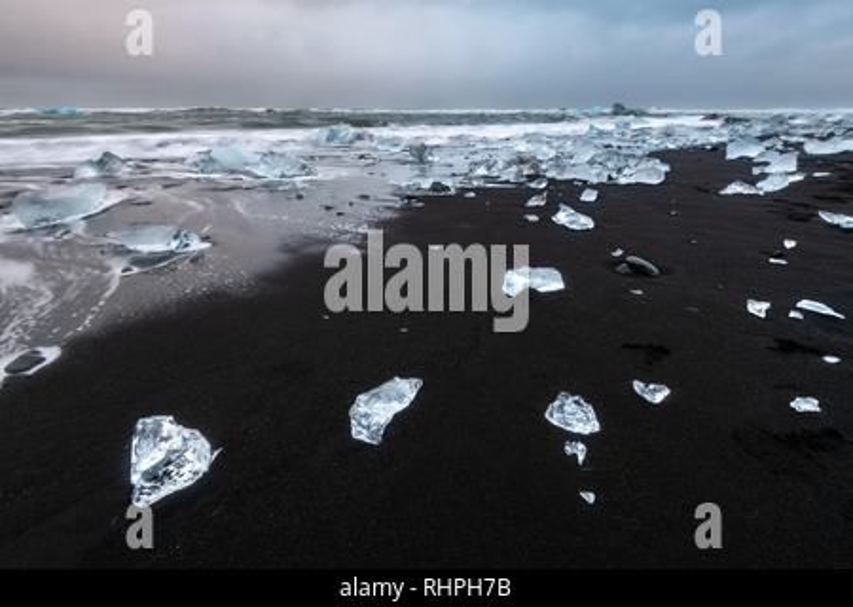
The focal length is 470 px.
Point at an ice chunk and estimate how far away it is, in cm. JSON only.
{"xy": [57, 203], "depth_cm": 379.2}
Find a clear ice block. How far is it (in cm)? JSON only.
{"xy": [165, 459], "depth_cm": 149.1}
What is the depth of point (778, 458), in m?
1.491
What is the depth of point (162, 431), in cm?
155.4
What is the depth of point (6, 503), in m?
1.401
